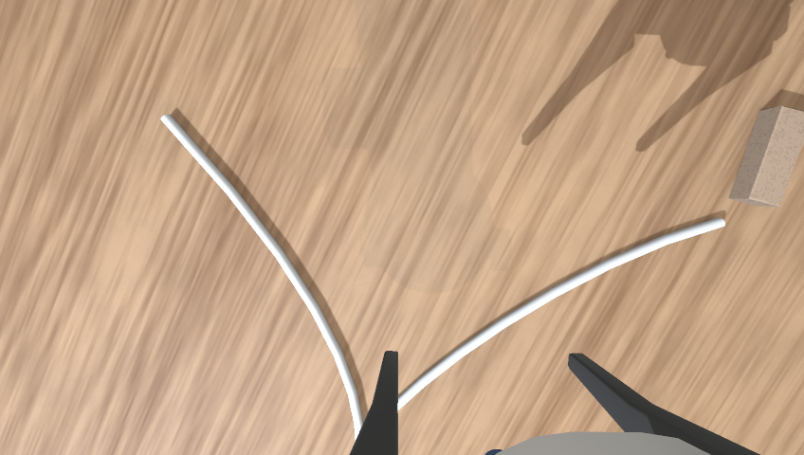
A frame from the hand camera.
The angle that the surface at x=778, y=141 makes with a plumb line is 90°.
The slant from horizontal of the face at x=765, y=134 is 90°.
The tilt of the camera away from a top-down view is 5°.
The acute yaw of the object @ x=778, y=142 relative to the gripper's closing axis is 77°.
